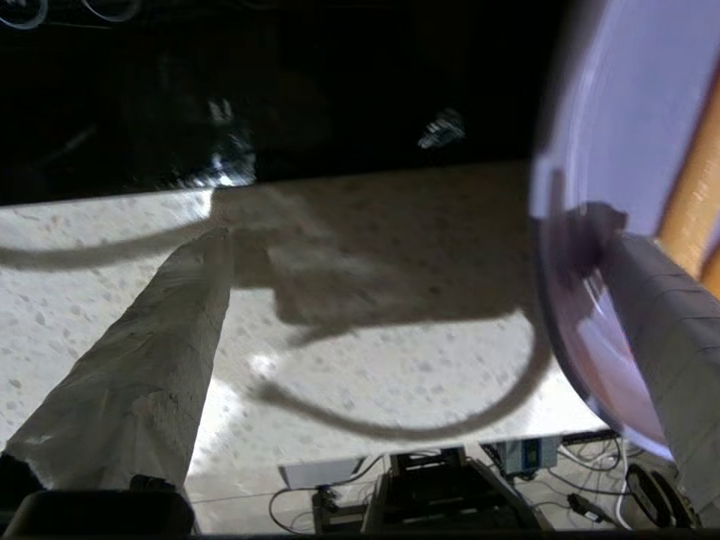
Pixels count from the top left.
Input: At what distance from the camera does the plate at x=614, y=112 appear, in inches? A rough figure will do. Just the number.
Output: 5
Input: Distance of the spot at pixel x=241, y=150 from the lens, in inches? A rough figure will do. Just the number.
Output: 5
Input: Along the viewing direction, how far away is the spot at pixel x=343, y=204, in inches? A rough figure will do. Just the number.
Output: 5
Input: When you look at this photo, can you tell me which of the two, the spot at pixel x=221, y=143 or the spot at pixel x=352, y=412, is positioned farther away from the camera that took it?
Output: spot at pixel x=352, y=412
